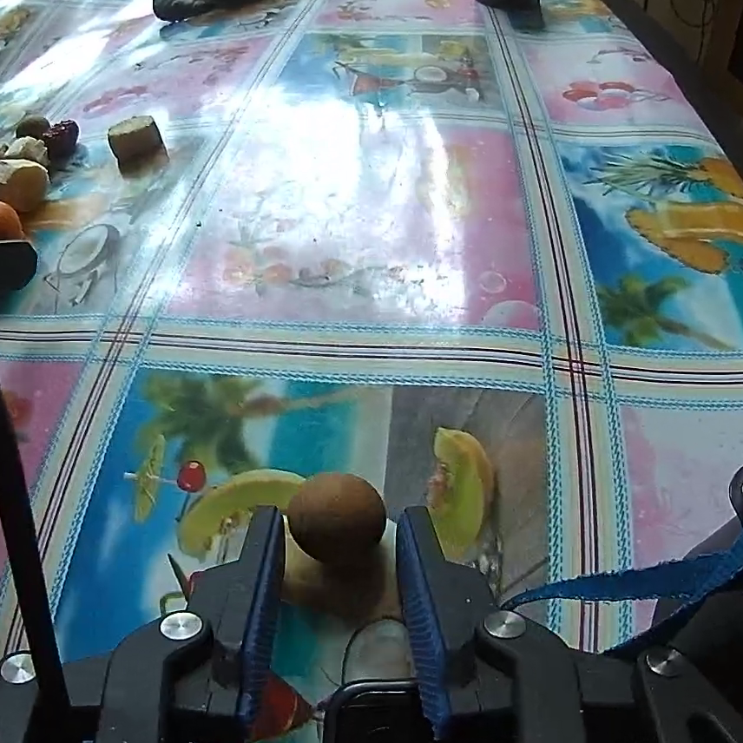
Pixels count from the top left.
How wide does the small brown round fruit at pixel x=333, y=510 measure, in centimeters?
2.2 centimeters.

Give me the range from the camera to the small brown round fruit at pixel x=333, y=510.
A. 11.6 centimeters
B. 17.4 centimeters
A. 11.6 centimeters

